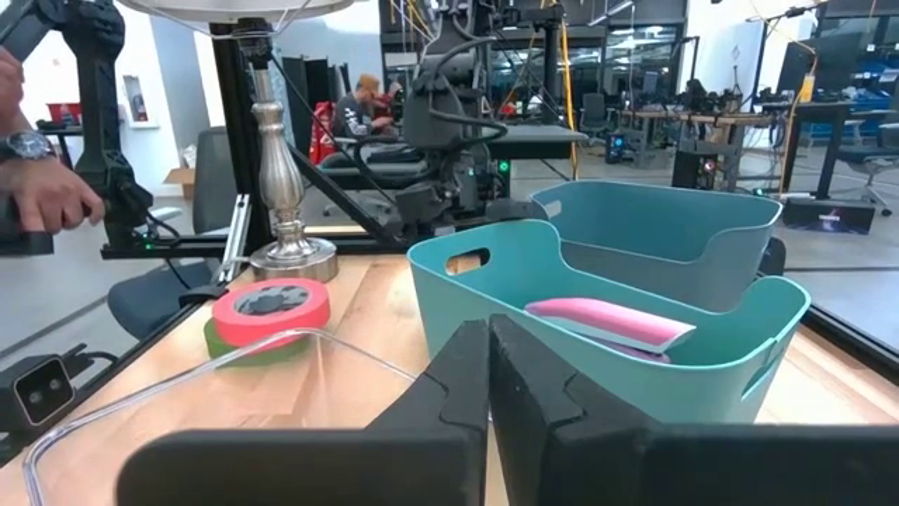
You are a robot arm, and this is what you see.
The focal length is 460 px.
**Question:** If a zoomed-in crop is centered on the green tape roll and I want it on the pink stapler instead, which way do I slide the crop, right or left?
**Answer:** right

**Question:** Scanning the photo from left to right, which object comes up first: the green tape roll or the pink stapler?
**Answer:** the green tape roll

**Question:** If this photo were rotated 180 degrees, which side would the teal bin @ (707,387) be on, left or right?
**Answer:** left

